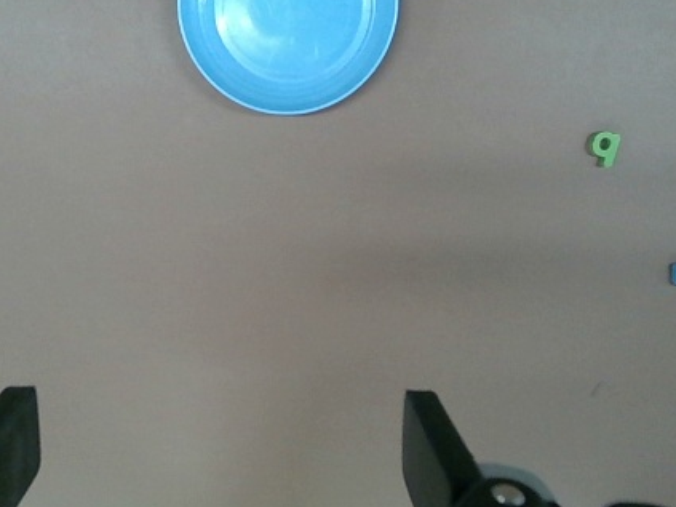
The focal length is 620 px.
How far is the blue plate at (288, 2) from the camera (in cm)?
56.1
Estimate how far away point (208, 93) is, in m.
0.598
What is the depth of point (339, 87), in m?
0.576
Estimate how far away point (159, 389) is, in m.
0.649
